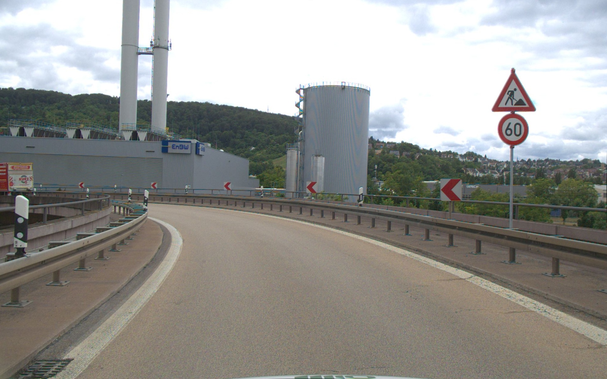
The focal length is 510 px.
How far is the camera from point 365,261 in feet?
34.2

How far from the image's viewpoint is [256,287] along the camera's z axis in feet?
26.1

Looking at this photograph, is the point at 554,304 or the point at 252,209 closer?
the point at 554,304

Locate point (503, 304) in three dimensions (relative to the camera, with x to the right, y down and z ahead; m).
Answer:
(2.51, 1.44, 6.55)

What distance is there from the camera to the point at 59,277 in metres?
7.55

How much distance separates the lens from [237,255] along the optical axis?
38.2ft

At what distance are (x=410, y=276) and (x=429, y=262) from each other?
168 cm

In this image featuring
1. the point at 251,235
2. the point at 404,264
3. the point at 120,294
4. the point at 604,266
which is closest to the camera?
the point at 604,266

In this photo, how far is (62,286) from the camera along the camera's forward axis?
7394 millimetres

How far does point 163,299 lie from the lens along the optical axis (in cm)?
710

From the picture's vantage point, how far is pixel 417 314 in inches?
243

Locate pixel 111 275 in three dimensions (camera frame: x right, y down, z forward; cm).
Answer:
(-331, 142, 856)

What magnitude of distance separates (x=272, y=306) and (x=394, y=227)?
1105 cm

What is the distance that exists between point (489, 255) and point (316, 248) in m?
4.18

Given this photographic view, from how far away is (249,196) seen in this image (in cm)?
3349

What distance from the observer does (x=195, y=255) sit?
460 inches

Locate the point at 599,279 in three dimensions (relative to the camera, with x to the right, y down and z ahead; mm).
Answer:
(4424, 1351, 7770)

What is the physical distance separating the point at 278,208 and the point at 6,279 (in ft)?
81.4

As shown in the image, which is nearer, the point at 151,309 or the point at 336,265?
the point at 151,309

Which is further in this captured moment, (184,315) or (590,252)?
(590,252)

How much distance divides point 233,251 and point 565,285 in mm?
7381

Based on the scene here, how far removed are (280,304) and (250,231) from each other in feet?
36.1

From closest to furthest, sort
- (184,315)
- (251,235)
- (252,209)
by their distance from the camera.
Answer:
1. (184,315)
2. (251,235)
3. (252,209)
